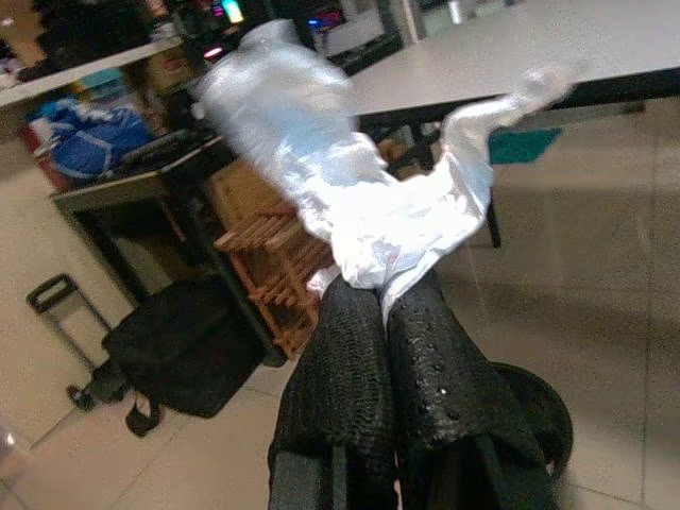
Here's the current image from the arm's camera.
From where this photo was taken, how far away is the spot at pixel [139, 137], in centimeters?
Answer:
131.9 cm.
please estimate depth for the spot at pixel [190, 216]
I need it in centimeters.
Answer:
112.1 cm.
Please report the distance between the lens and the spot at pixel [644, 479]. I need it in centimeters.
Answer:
75.1 cm.
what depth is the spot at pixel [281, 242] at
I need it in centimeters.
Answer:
100.4 cm.
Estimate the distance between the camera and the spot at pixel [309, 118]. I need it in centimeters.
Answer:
12.1 cm.
